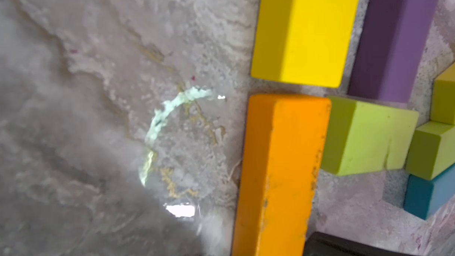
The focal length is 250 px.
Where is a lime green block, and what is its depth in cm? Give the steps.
Location: (366, 136)
Edge pixels: (362, 173), (374, 102)
Apparent size = sqrt((374 - 362)^2 + (173 - 102)^2) = 72 px
True size ≈ 3.0 cm
Depth = focal length * true size / apparent size = 250 * 3.0 / 72 = 10.4 cm
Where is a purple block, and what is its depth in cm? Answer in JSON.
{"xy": [393, 20], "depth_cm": 10.1}
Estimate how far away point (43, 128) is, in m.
0.060
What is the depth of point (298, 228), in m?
0.099
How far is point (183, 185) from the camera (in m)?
0.084
